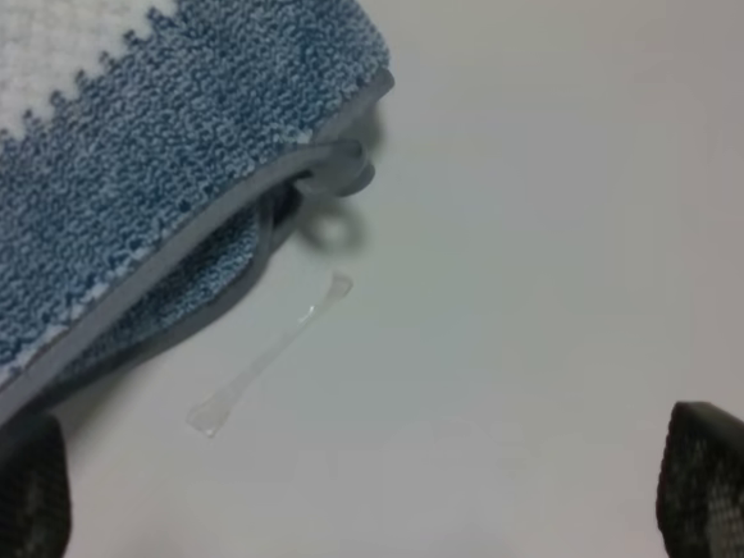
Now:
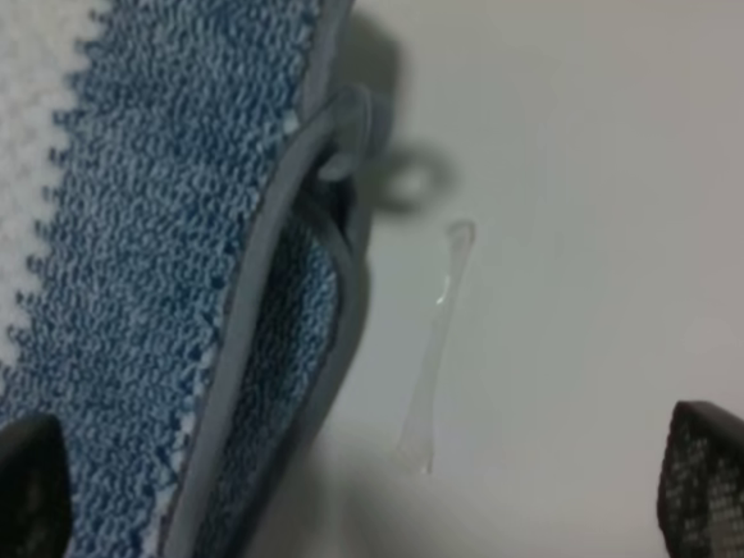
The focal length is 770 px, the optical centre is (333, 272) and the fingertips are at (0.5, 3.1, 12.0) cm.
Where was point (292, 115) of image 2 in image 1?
[309, 133]
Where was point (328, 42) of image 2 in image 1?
[361, 105]
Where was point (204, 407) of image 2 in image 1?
[117, 286]
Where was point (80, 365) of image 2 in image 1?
[40, 194]
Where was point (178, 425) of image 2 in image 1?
[91, 286]
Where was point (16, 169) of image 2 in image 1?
[93, 24]
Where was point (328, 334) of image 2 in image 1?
[216, 293]
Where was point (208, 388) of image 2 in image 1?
[129, 275]
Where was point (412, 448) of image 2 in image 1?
[212, 412]
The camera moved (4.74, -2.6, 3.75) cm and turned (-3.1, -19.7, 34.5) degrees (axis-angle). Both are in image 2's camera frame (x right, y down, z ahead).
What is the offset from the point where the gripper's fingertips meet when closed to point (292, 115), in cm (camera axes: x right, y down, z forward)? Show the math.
Match in image 1: (309, 133)
Lens distortion: small
Corrected for the turn = (309, 133) rotated by (3.1, 19.7, -34.5) degrees = (474, 47)
Parallax in x = 474 − 292 = 182 px
Pixels from centre = 474 − 333 = 141 px
Depth = (focal length × move right − pixels from centre × move ahead) / parallax = (770 × 4.74 − 141 × 3.75) / 182 = (3649.8 − 528.75) / 182 = 3121.05 / 182 = 17.1 cm
Right of the camera = (x − centre x) × depth / focal length = (292 − 333) × 17.1 / 770 = -0.9 cm
Down from the camera = (y − centre y) × depth / focal length = (115 − 272) × 17.1 / 770 = -3.5 cm
Offset = (right, down, depth) − fingertips = (-0.9, -3.5, 17.1) − (0.5, 3.1, 12.0) = (-1.4, -6.6, 5.1) cm
Would closing now pinch that exact spot? no
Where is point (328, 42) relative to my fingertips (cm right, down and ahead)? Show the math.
Match in image 1: (361, 105)
Lens distortion: small
Corrected for the turn = (361, 105) rotated by (3.1, 19.7, -34.5) degrees = (502, -13)
Parallax in x = 502 − 328 = 174 px
Pixels from centre = 502 − 333 = 169 px
Depth = (focal length × move right − pixels from centre × move ahead) / parallax = (770 × 4.74 − 169 × 3.75) / 174 = (3649.8 − 633.75) / 174 = 3016.05 / 174 = 17.3 cm
Right of the camera = (x − centre x) × depth / focal length = (328 − 333) × 17.3 / 770 = -0.1 cm
Down from the camera = (y − centre y) × depth / focal length = (42 − 272) × 17.3 / 770 = -5.2 cm
Offset = (right, down, depth) − fingertips = (-0.1, -5.2, 17.3) − (0.5, 3.1, 12.0) = (-0.6, -8.3, 5.3) cm
Would closing now pinch that exact spot? no
